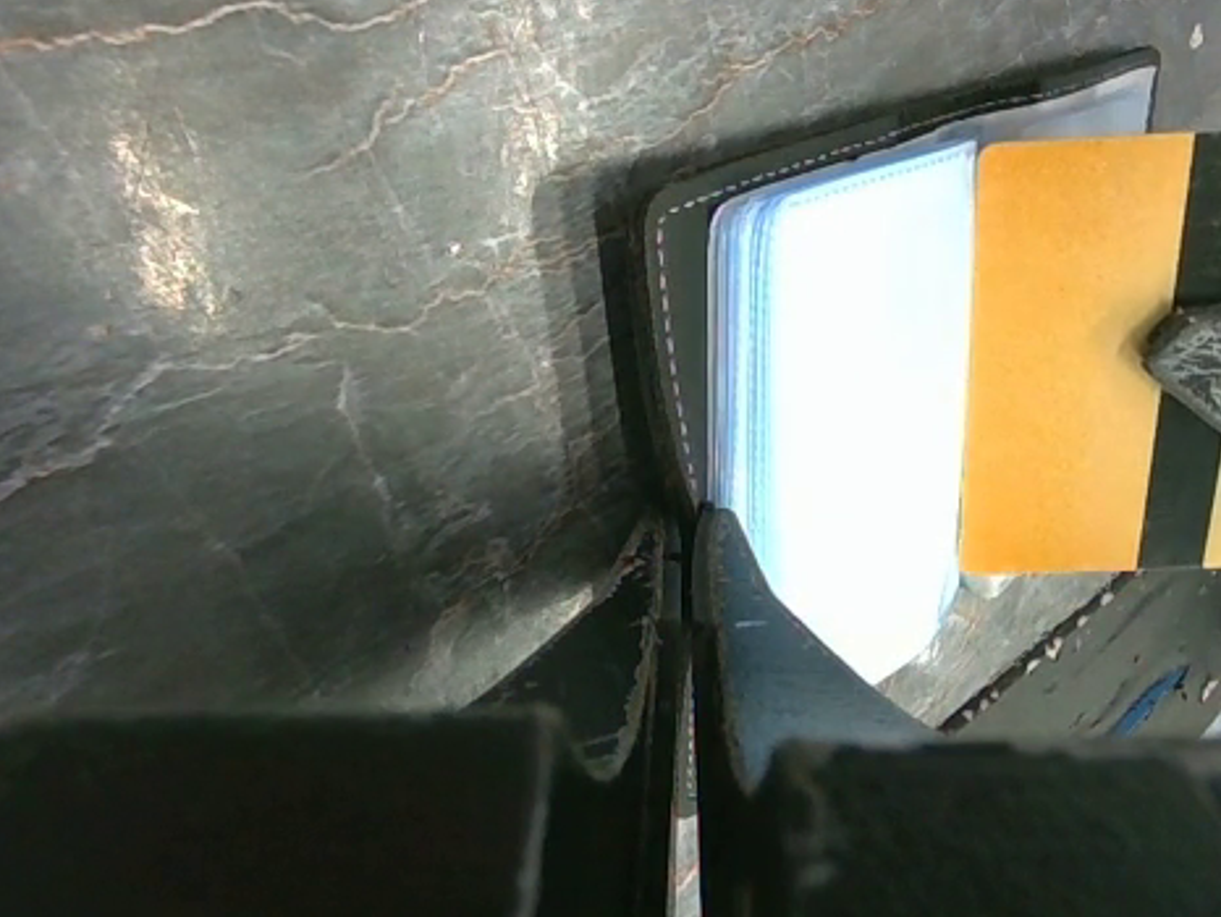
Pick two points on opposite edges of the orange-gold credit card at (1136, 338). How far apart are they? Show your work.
Real size ≈ 8.1 cm
Opposite edges: (1126, 569), (1146, 137)
Size in pixels = √((1146 − 1126)² + (569 − 137)²) = 432 px
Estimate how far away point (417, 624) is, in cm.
12.7
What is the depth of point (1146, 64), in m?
0.219
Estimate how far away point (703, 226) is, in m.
0.137
